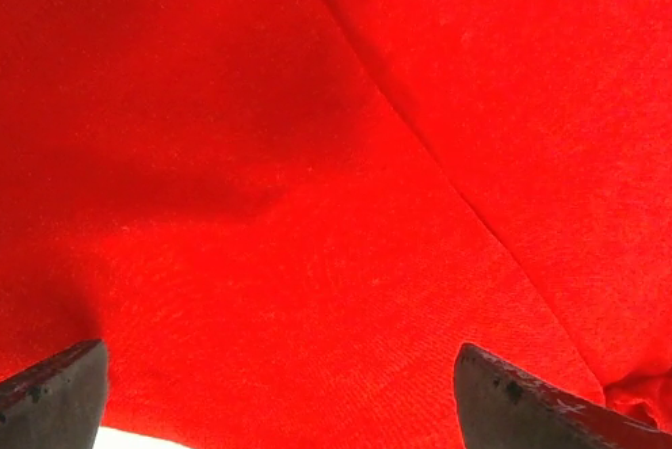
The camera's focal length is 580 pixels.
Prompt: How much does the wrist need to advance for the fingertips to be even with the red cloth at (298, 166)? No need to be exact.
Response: 4 cm

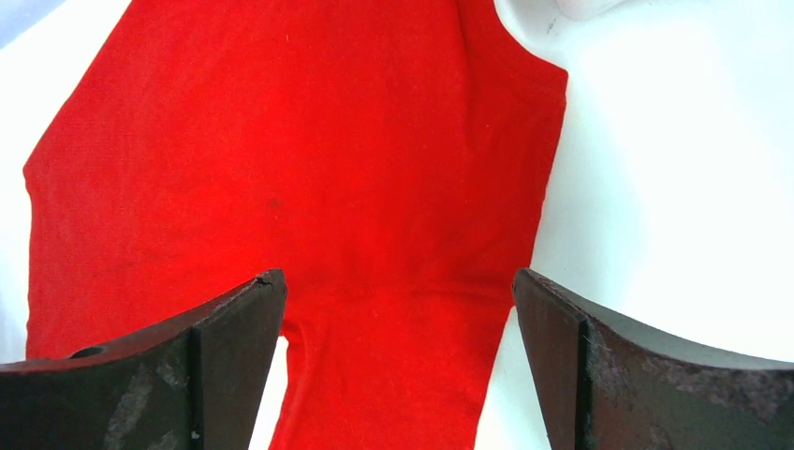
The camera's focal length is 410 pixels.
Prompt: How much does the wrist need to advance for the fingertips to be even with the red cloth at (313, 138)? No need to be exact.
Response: 21 cm

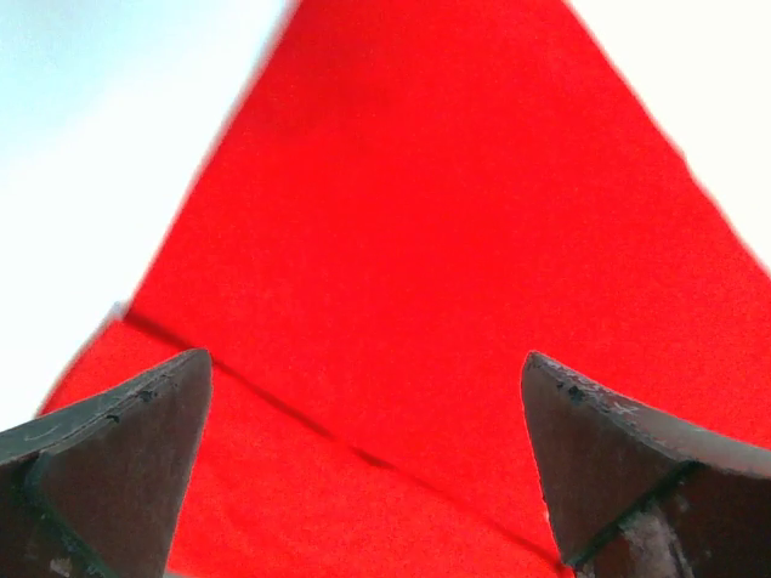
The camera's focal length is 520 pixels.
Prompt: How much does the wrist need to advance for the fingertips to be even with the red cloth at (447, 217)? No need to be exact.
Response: 11 cm

